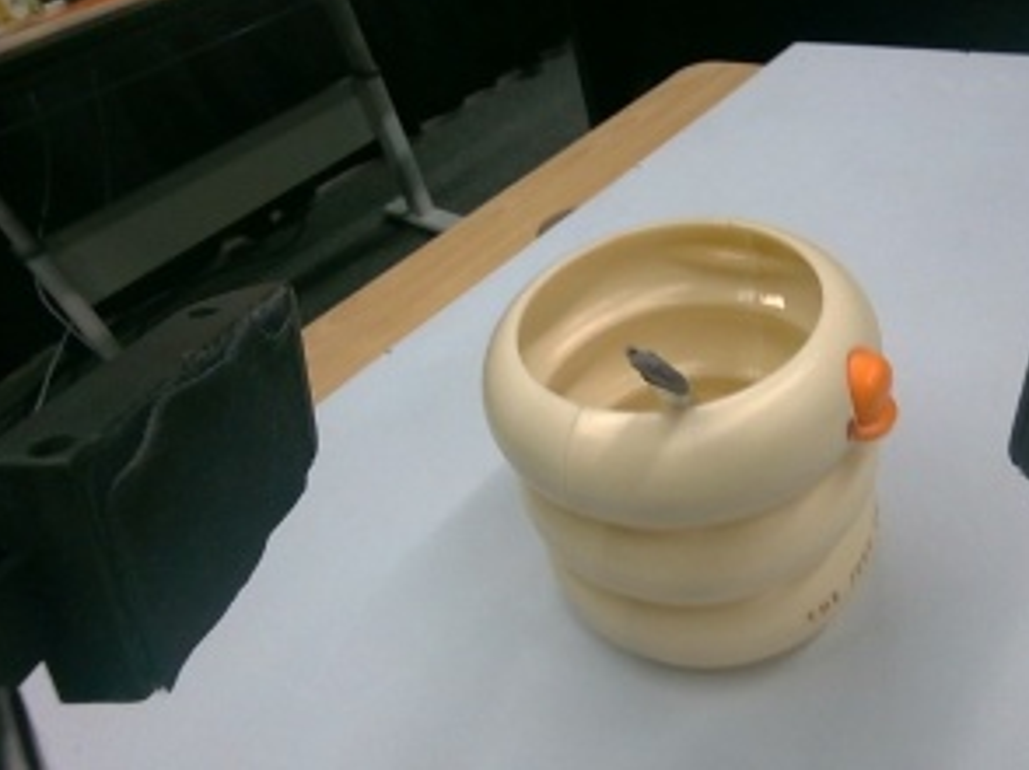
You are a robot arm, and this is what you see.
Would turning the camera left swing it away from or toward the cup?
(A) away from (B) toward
A
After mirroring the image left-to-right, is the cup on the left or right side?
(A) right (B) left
B
